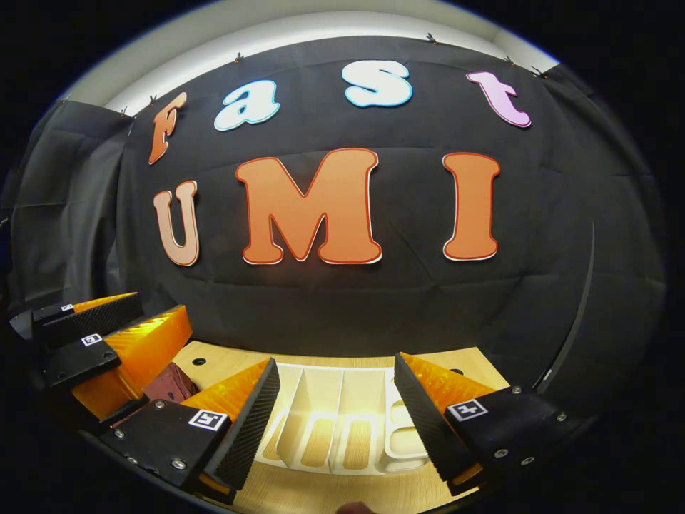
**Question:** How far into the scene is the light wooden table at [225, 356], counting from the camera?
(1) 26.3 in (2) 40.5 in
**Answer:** (1) 26.3 in

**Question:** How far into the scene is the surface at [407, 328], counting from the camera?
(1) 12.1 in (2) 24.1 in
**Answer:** (2) 24.1 in

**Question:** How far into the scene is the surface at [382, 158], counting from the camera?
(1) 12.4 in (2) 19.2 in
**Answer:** (2) 19.2 in

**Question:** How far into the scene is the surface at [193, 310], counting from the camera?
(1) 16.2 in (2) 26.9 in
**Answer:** (2) 26.9 in

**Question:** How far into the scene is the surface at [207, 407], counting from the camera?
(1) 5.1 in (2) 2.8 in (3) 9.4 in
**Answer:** (2) 2.8 in

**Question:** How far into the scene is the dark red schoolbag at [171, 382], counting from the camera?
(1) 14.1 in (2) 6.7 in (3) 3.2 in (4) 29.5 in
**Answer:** (1) 14.1 in

